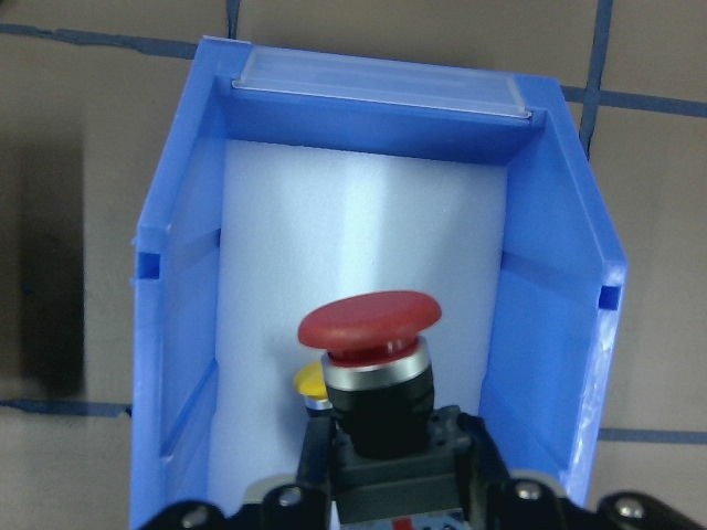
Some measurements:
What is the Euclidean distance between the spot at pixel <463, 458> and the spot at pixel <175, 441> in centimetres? 15.1 centimeters.
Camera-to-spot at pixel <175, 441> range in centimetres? 23.2 centimeters.
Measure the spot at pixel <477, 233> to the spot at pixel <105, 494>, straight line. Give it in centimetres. 31.2 centimeters.
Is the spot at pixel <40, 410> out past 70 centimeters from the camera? No.
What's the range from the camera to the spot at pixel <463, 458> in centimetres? 13.2 centimeters.
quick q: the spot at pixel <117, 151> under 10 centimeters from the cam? No.
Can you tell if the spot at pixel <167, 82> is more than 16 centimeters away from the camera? Yes.
